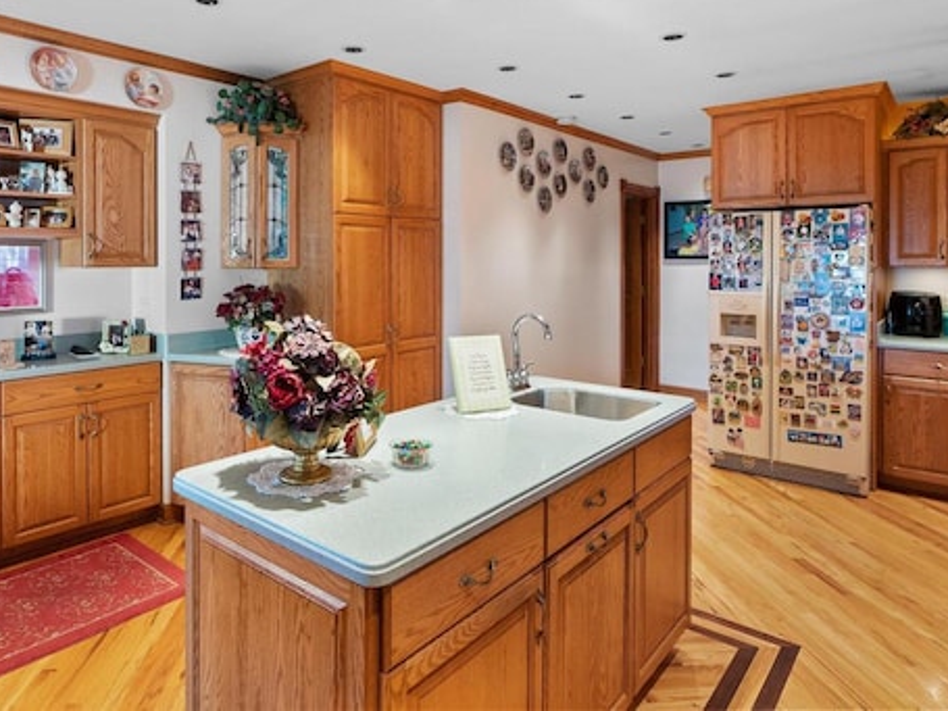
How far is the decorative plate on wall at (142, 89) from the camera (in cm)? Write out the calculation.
Endpoints: (123, 87), (164, 87)
Actual size ≈ 21.7 cm
Size in pixels = 164 - 123 = 41 px
Focal length ≈ 690 px
Depth = focal length × actual size / size in pixels = 690 × 21.7 / 41 = 365.2 cm
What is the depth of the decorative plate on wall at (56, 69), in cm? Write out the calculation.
Endpoints: (29, 70), (78, 70)
Actual size ≈ 23.8 cm
Size in pixels = 78 - 29 = 49 px
Depth = focal length × actual size / size in pixels = 690 × 23.8 / 49 = 335.1 cm
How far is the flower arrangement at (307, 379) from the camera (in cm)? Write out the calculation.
Endpoints: (232, 393), (384, 393)
Actual size ≈ 33.9 cm
Size in pixels = 384 - 232 = 152 px
Depth = focal length × actual size / size in pixels = 690 × 33.9 / 152 = 153.9 cm
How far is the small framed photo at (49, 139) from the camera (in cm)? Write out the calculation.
Endpoints: (19, 135), (73, 139)
Actual size ≈ 26.8 cm
Size in pixels = √((73 - 19)² + (139 - 135)²) = 54 px
Depth = focal length × actual size / size in pixels = 690 × 26.8 / 54 = 342.4 cm
